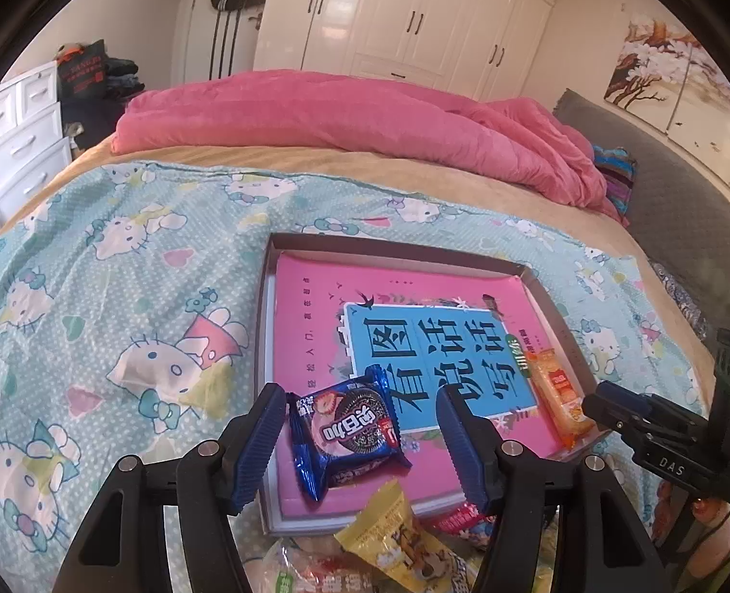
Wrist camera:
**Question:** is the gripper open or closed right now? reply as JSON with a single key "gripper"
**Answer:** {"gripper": "open"}

**Question:** Looking at this photo, what's the depth of the shallow box at (553, 314)? Give it in cm. A rough figure will do.
**Answer:** The camera's distance to the shallow box at (553, 314) comes out to 29 cm.

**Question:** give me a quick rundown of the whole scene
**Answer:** It's a bedroom, with a bed covered by a light blue cartoon cat sheet and a pink blanket toward the back. A shallow box with a pink Chinese book and some packaged snacks sits on the bed, and more snack packets lie in front of it. Dark gripper fingers reach in from the bottom, with white drawers and cabinets in the background.

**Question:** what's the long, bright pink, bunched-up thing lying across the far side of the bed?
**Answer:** It's a folded or rolled-up pink blanket.

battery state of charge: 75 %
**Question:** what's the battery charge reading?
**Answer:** The battery is at 75%.

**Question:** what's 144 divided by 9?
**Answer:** 144 divided by 9 is 16.

